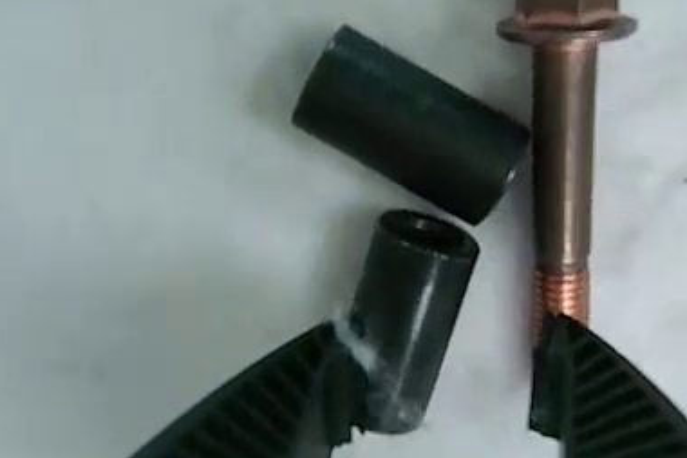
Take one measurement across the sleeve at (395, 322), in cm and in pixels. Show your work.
Real size ≈ 1.8 cm
Edges: (351, 308), (448, 340)
Size in pixels = √((448 − 351)² + (340 − 308)²) = 102 px
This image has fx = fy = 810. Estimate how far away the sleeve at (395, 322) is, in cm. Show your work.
Depth = focal length × real size / size in pixels = 810 × 1.8 / 102 = 14.3 cm
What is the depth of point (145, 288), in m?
0.156
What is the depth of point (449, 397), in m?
0.160
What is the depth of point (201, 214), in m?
0.151
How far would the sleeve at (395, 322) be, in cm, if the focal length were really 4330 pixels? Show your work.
Depth = focal length × real size / size in pixels = 4330 × 1.8 / 102 = 76.4 cm
